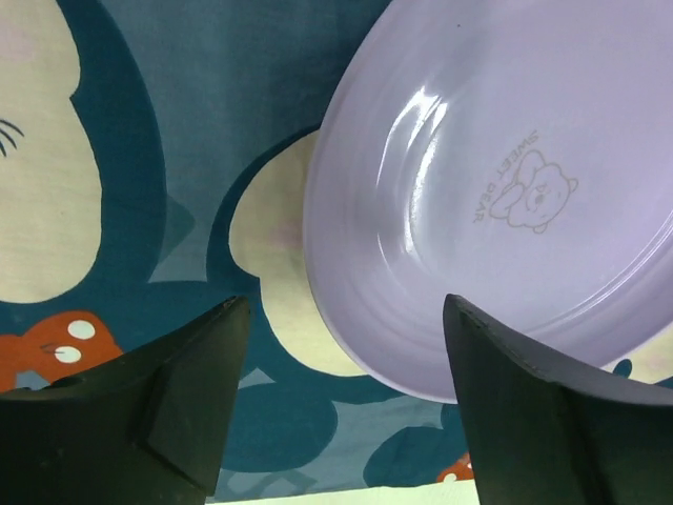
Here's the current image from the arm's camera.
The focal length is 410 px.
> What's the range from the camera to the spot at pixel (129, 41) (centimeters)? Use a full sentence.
From the lens, the spot at pixel (129, 41) is about 11.7 centimeters away.
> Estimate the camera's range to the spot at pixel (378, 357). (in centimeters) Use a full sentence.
The estimated depth of the spot at pixel (378, 357) from the camera is 17.4 centimeters.
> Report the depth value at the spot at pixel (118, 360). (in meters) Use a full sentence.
The estimated depth of the spot at pixel (118, 360) from the camera is 0.089 meters.
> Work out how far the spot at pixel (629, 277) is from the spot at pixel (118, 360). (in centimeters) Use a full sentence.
distance from the spot at pixel (629, 277) to the spot at pixel (118, 360) is roughly 22.0 centimeters
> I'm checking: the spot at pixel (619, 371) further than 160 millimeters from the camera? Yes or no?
Yes
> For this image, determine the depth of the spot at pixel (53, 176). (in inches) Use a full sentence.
The estimated depth of the spot at pixel (53, 176) from the camera is 5.2 inches.
